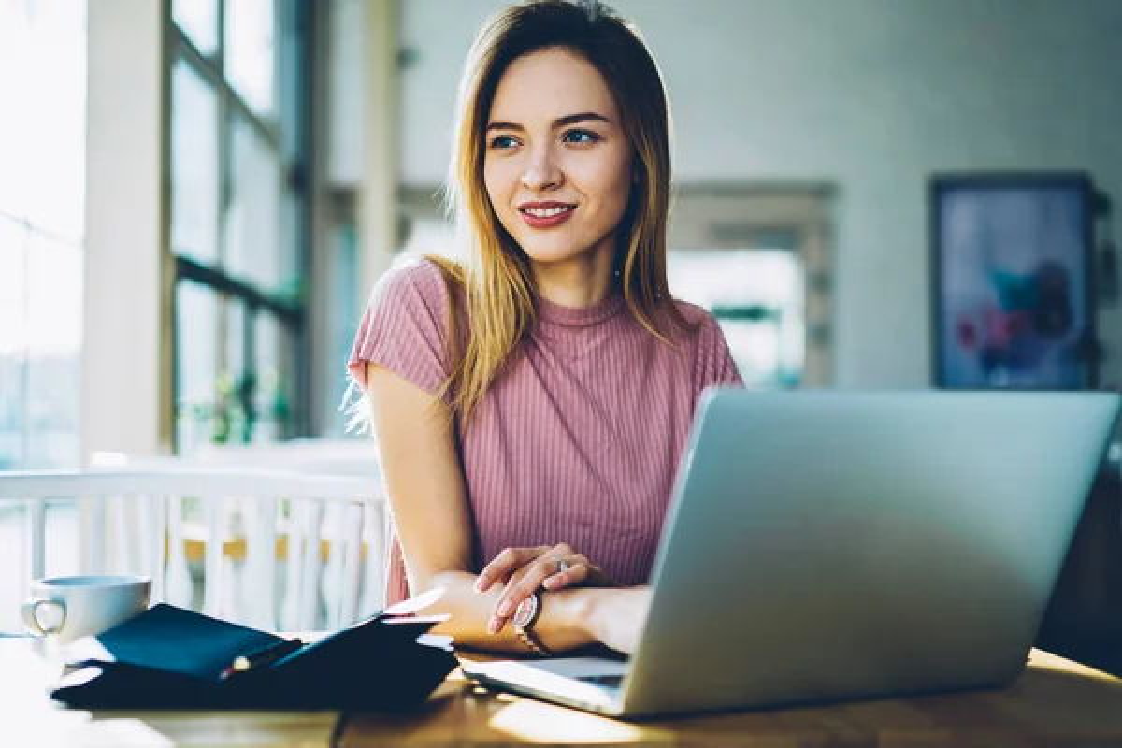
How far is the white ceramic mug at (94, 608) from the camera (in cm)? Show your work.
Endpoints: (21, 609), (148, 605)
Actual span ≈ 10.9 cm
Span in the image = √((148 − 21)² + (609 − 605)²) = 127 px
Focal length ≈ 1120 px
Depth = focal length × actual span / span in the image = 1120 × 10.9 / 127 = 96.1 cm
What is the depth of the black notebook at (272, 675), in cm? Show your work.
Endpoints: (66, 665), (453, 670)
Actual span ≈ 26.8 cm
Span in the image = √((453 − 66)² + (670 − 665)²) = 387 px
Depth = focal length × actual span / span in the image = 1120 × 26.8 / 387 = 77.6 cm
